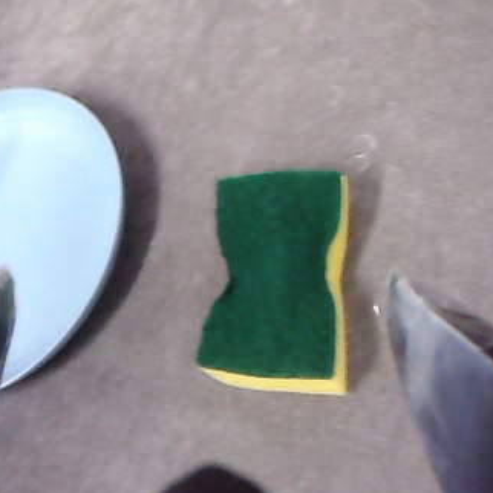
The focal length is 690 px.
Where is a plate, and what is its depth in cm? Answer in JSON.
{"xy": [17, 170], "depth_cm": 47.6}
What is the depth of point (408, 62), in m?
0.386
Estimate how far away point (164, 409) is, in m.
0.355
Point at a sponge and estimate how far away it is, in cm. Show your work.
Location: (273, 336)
Opposite edges: (272, 389), (274, 171)
Size in the image = sqrt((274 - 272)**2 + (389 - 171)**2) = 218 px
Actual size ~ 10.3 cm
Depth = focal length * actual size / size in the image = 690 * 10.3 / 218 = 32.6 cm
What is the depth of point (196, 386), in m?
0.354
